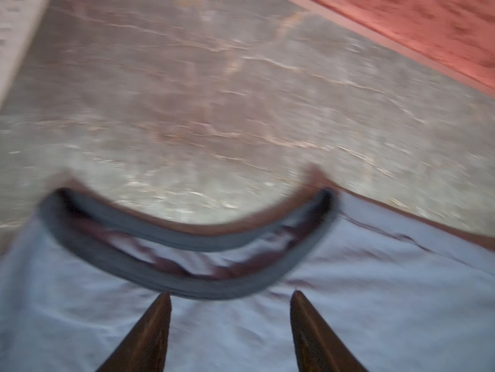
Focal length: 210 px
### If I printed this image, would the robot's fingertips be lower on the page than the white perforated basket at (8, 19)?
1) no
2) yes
2) yes

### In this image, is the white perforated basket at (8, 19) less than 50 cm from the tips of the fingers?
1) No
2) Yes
2) Yes

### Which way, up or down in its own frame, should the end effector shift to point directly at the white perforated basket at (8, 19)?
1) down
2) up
2) up

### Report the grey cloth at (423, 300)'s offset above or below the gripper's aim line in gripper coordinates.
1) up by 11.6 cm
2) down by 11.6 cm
2) down by 11.6 cm

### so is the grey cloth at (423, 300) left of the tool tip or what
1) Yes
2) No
2) No

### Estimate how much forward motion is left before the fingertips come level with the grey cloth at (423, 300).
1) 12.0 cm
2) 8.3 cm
2) 8.3 cm

